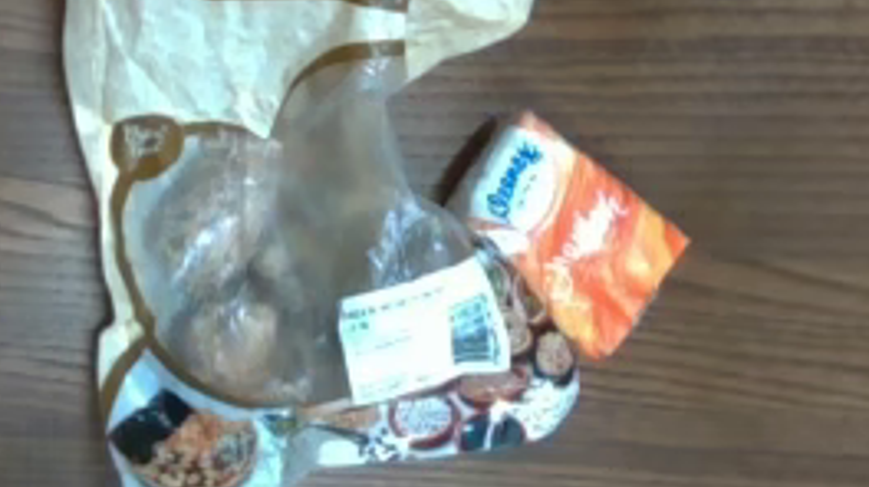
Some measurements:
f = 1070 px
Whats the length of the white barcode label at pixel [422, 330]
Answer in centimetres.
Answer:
About 5 centimetres.
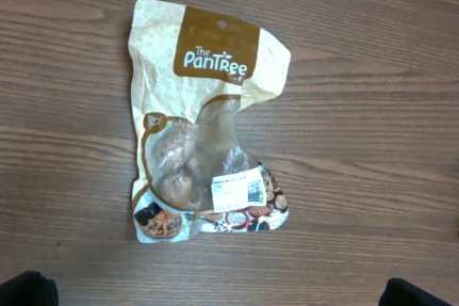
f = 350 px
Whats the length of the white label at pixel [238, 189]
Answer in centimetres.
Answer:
About 5 centimetres.
